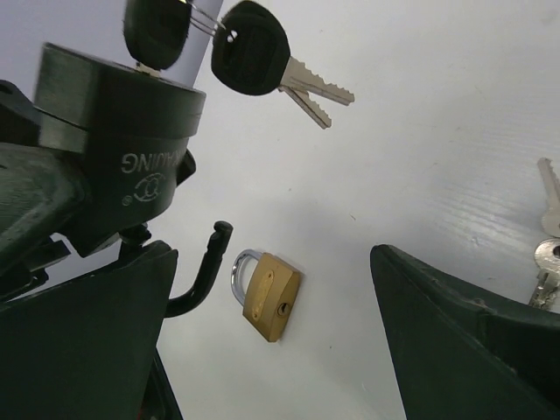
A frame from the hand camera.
Query: Reading the photo left to right like a line of English text, do you come to the key located at 551,219 after or before the photo's centre?
Result: after
Query: If the wrist camera were aimed at the brass padlock located at 267,304, which way should it pan to aim at the key located at 551,219, left or right?
Result: right
Query: If the camera were focused on the key located at 551,219, would switching to the brass padlock located at 267,304 mean focusing nearer?
Result: no
